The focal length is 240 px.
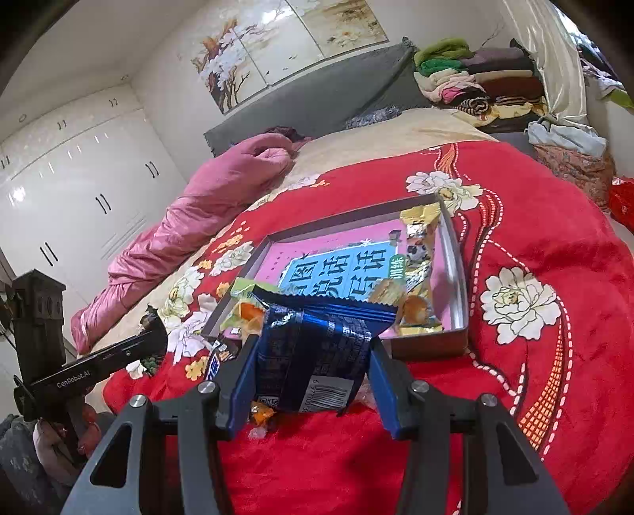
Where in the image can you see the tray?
[459,277]

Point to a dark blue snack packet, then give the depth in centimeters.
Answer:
[314, 357], 10.2 centimeters

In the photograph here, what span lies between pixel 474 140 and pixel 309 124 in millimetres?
1689

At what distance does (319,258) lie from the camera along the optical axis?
0.36m

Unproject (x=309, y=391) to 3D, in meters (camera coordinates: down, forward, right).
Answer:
(0.053, 0.104, -0.002)

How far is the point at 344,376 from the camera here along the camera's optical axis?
0.10m

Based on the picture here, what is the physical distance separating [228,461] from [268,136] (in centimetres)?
149.2

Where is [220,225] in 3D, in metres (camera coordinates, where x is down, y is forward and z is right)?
(-0.189, 0.826, -0.339)

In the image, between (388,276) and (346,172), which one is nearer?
(388,276)

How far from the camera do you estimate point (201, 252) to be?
0.73 metres

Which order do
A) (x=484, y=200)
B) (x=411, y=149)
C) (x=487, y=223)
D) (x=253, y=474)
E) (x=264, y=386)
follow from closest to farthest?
(x=264, y=386) < (x=253, y=474) < (x=487, y=223) < (x=484, y=200) < (x=411, y=149)

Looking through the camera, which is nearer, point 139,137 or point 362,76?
point 362,76

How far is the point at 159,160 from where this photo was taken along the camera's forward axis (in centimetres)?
225.3

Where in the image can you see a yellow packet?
(421, 254)

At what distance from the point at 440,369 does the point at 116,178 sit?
2951 mm

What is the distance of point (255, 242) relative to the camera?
498mm

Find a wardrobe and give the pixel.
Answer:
(60, 178)

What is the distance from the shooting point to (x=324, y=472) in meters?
0.14

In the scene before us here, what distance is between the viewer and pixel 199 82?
1.77 m

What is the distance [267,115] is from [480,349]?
93.57 inches

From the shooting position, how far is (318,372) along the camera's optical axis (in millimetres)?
103
